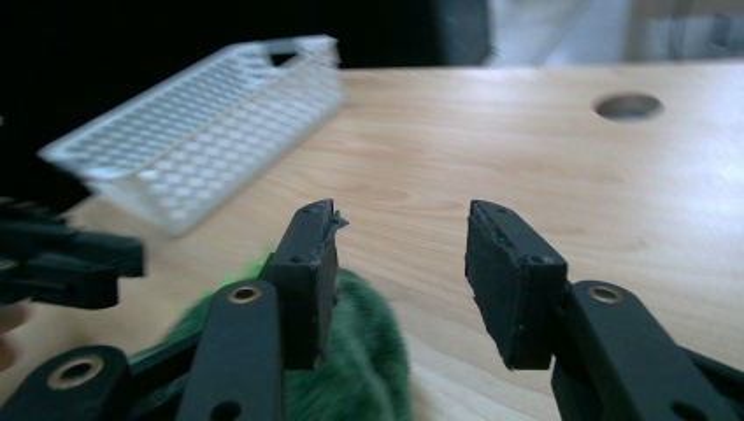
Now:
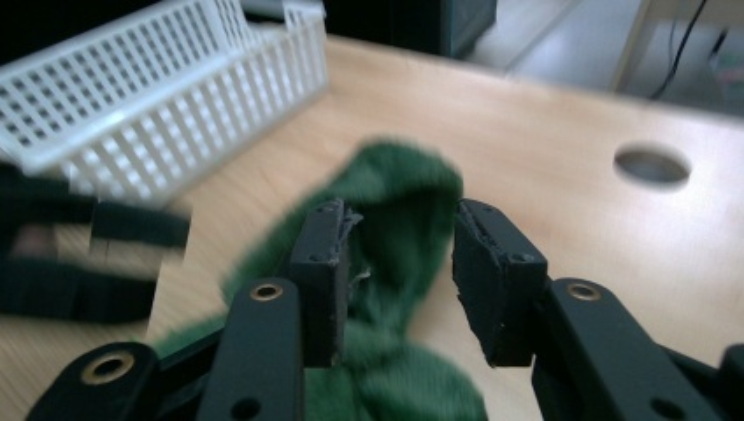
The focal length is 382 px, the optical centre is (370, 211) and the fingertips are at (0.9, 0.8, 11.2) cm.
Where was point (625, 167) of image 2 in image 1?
[607, 114]
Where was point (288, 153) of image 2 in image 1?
[314, 157]
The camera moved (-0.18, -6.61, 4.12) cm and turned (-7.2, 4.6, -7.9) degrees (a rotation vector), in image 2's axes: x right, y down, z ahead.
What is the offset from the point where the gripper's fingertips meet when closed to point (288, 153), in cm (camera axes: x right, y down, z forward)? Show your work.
In image 1: (314, 157)
Lens distortion: small
Without the rotation = (314, 157) rotated by (7.2, -4.6, 7.9) degrees = (292, 96)
Shift in y = 96 - 153 = -57 px
Pixels from centre = 96 - 211 = -115 px
Depth = (focal length · move down - pixels from centre · move ahead) / shift = (382 · (-6.61) - (-115) · 4.12) / (-57) = (-2525.02 - (-473.8)) / (-57) = -2051.22 / (-57) = 36.0 cm
Right of the camera = (x - centre x) · depth / focal length = (288 - 370) · 36.0 / 382 = -7.7 cm
Down from the camera = (y - centre y) · depth / focal length = (153 - 211) · 36.0 / 382 = -5.5 cm
Offset = (right, down, depth) - fingertips = (-7.7, -5.5, 36.0) - (0.9, 0.8, 11.2) = (-8.6, -6.3, 24.8) cm
Between the fingers? no
